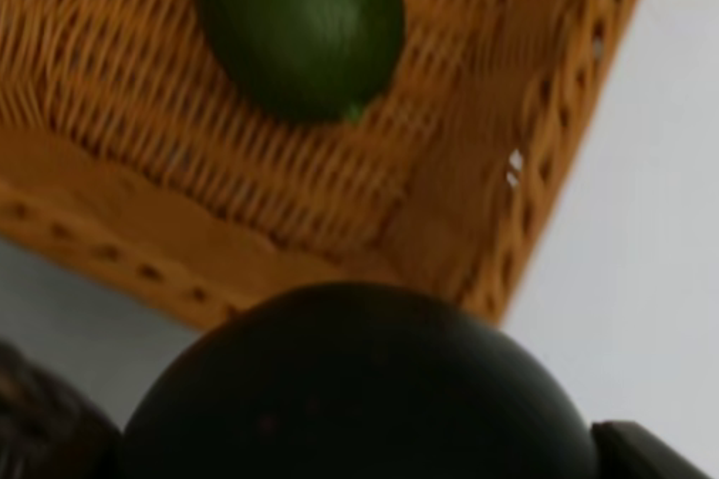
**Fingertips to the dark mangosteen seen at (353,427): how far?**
Approx. 1.7 inches.

